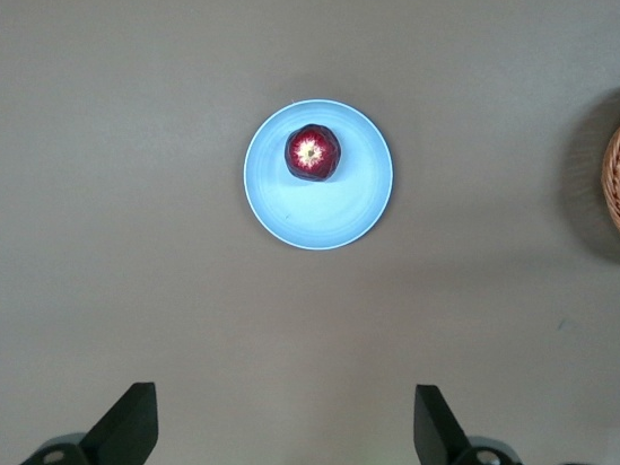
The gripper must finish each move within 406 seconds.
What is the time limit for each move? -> 406 seconds
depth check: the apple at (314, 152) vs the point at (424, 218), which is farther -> Of the two, the apple at (314, 152) and the point at (424, 218), the farther is the point at (424, 218).
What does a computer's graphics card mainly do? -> It processes and renders images for display on a screen.
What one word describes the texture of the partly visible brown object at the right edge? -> Woven
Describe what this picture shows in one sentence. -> Seen from above, a dark red fruit sits on a round blue plate on a plain grayish surface, with two black gripper fingers at the bottom and part of a wicker item at the right edge.
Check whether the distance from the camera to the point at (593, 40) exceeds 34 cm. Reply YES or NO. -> YES.
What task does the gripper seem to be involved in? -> It seems to be picking up or placing a piece of dark red fruit on a plate.
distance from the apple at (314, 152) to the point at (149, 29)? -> The vector from the apple at (314, 152) to the point at (149, 29) has a length of 29.0 cm.
